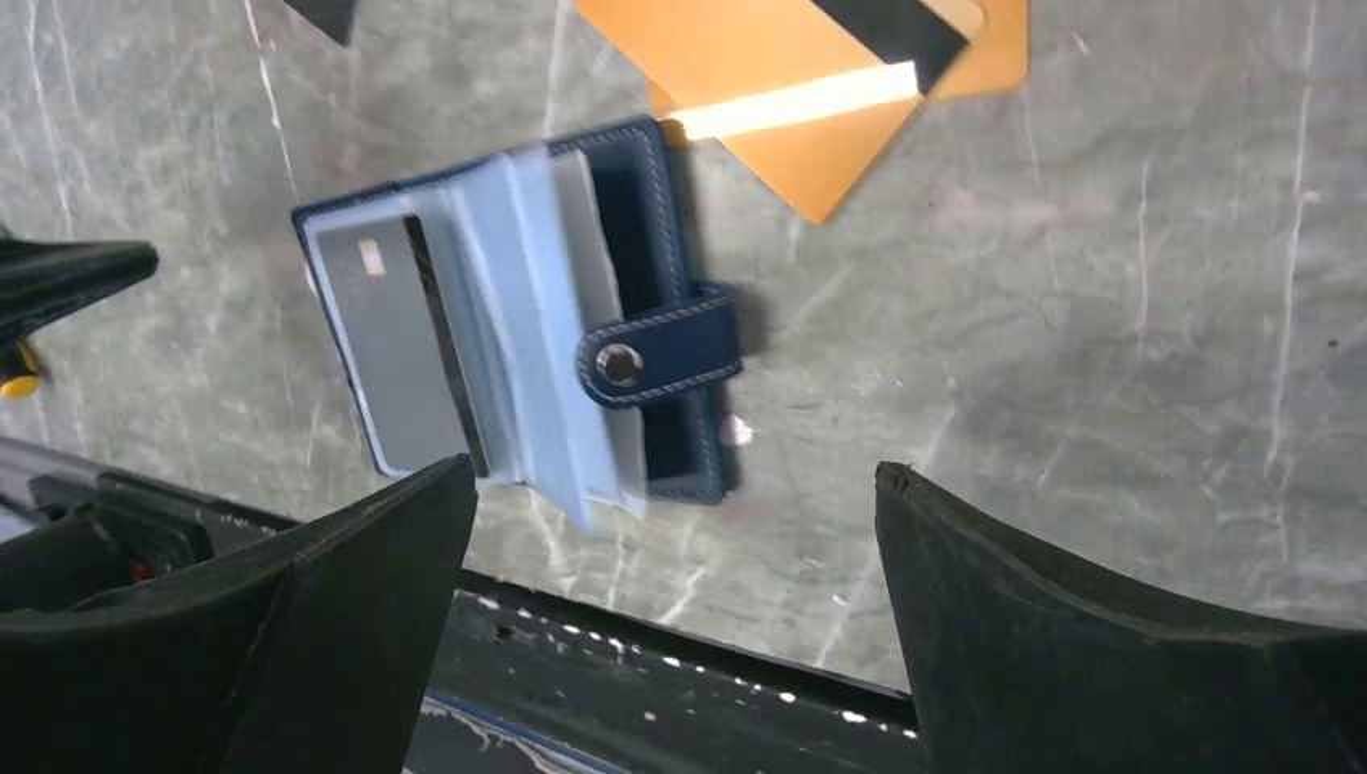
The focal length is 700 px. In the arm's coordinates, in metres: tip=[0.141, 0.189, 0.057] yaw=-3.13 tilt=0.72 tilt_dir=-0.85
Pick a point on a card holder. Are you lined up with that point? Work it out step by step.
Card holder: at (585, 362)
Where the gripper would land if lowered vertically: (760, 403)
Offset right in the picture ≈ -0.030 m
Offset up in the picture ≈ 0.016 m
Picture right, in the arm's axes = (cos(yaw), sin(yaw)) = (cos(-3.13), sin(-3.13)) = (-1.000, -0.012)
Picture up, in the arm's axes = (-sin(yaw), cos(yaw)) = (0.012, -1.000)
Move = offset right × picture right + offset up × picture up = -0.030 × (-1.000, -0.012) + 0.016 × (0.012, -1.000) = (0.030, -0.016) m
Goal = tip + move = (0.141, 0.189) + (0.030, -0.016) = (0.171, 0.173) m
Length of the move = √(0.030² + (-0.016)²) = 0.034 m
Lined up (within 0.02 m)? 0.034 ≥ 0.02, so no
